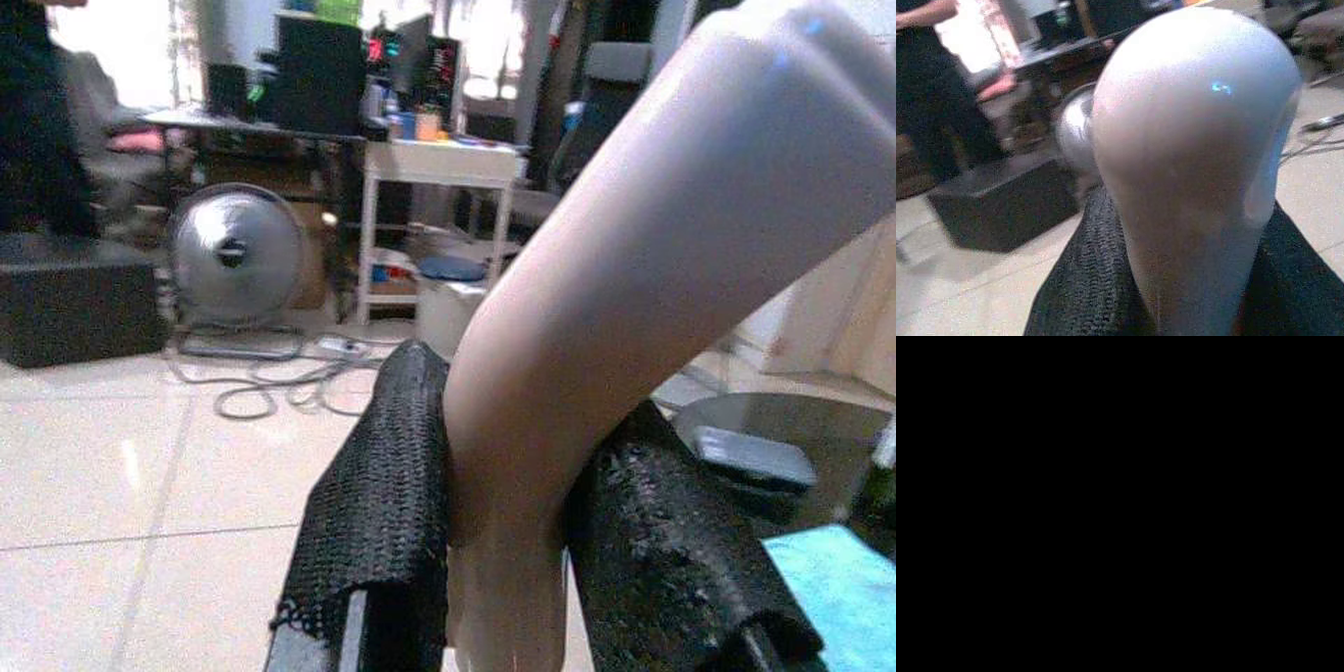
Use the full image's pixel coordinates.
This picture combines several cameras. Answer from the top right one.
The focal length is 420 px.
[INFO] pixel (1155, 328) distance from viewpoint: 6 centimetres
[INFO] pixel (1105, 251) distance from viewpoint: 7 centimetres
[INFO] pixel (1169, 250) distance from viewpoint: 6 centimetres
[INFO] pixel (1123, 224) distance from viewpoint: 6 centimetres
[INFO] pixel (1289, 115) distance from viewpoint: 6 centimetres
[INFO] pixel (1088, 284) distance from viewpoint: 6 centimetres
